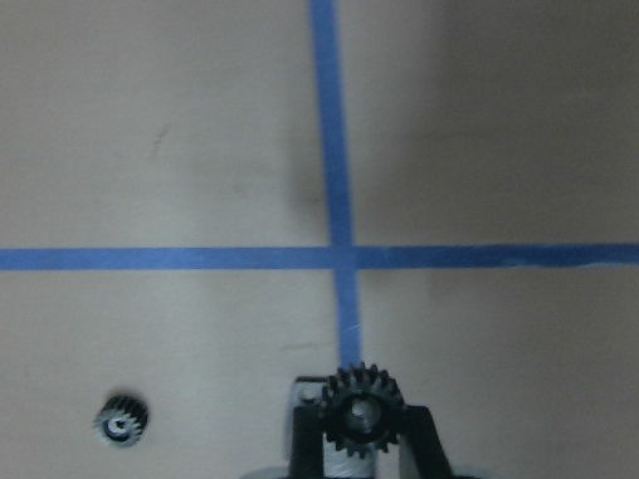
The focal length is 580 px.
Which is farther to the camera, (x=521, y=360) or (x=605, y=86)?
(x=521, y=360)

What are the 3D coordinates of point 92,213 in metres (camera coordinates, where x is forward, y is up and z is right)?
(0.236, 0.011, -0.092)

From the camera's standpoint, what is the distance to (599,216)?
224mm

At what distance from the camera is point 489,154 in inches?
8.66

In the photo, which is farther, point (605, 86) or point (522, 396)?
point (522, 396)

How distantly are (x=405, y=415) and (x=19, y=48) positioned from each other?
19.3 cm

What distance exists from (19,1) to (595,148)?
221 mm

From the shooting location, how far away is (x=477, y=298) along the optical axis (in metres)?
0.24

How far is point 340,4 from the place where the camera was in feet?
0.68

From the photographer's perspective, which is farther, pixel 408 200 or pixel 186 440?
pixel 186 440

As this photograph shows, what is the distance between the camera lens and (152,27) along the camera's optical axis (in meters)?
0.21

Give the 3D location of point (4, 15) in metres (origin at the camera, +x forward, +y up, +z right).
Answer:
(0.217, 0.084, -0.118)

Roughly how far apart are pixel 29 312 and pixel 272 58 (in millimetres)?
151

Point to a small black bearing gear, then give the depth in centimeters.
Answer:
(361,409), 16.3 centimeters

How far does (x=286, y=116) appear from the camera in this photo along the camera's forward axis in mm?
221

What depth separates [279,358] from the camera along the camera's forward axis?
250 mm

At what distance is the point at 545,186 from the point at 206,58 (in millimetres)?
136

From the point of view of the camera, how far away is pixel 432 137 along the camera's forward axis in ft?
0.72
